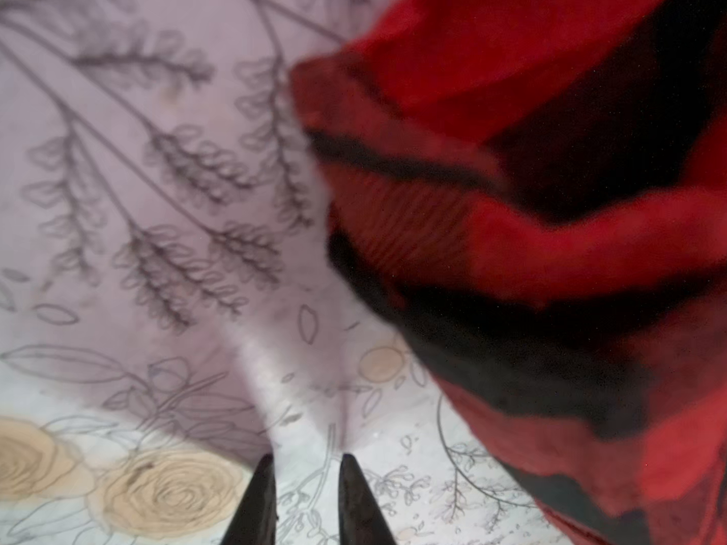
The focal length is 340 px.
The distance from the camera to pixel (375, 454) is 10.6 cm.
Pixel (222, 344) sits 6.7 cm from the camera.
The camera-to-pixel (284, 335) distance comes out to 7.2 cm.
